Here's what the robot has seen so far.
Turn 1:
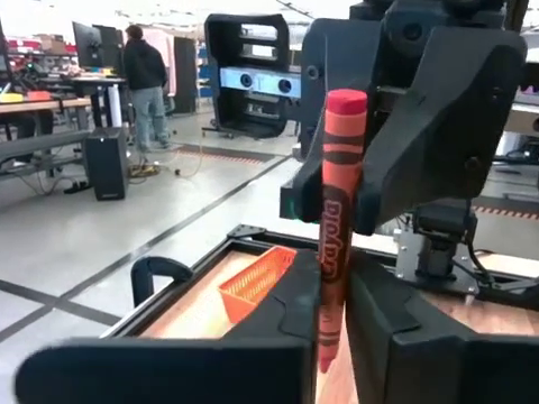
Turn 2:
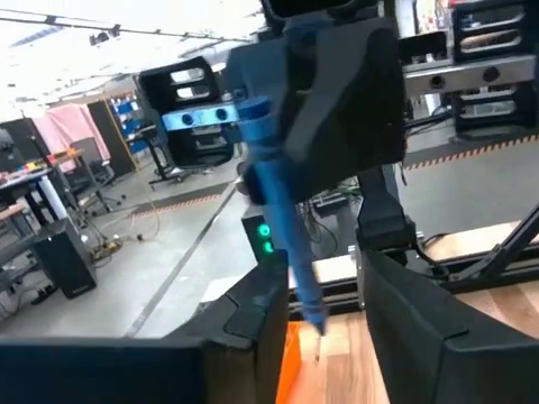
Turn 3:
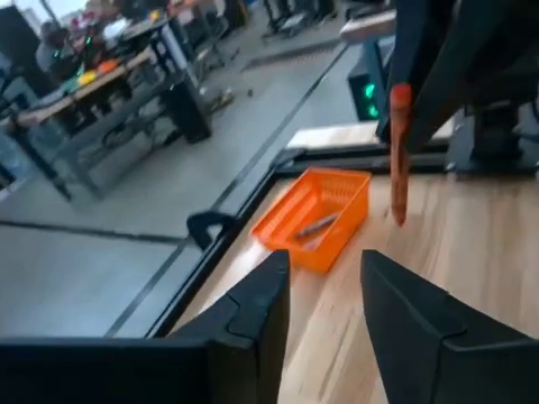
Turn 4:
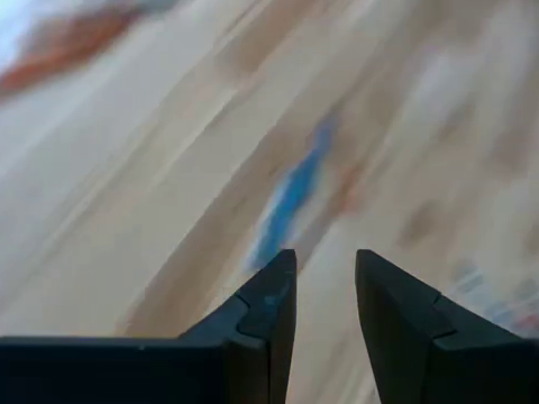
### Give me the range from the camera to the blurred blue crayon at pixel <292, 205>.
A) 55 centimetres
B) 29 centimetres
B

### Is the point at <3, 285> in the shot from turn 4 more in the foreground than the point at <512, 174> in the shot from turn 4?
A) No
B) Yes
B

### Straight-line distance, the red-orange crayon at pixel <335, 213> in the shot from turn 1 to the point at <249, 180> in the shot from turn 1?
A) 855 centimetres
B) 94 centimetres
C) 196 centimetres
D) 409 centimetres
D

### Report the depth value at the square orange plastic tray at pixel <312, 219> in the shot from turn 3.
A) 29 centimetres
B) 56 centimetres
B

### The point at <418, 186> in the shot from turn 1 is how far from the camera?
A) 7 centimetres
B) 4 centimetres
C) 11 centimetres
C

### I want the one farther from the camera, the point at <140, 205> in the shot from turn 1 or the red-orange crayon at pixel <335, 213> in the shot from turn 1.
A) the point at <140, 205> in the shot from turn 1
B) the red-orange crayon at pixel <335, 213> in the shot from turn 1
A

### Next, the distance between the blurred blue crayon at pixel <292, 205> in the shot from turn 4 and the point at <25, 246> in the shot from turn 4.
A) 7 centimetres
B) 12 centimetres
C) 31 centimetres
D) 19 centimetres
D

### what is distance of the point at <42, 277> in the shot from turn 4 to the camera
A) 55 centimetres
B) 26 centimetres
B

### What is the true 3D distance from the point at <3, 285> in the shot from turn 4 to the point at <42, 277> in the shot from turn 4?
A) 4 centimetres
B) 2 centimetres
B

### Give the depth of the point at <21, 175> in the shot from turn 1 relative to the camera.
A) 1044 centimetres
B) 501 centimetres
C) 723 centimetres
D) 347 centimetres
D

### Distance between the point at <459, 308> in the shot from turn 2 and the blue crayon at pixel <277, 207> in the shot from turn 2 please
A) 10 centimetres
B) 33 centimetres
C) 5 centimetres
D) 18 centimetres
C

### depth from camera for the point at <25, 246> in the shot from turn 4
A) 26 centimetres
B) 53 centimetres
A

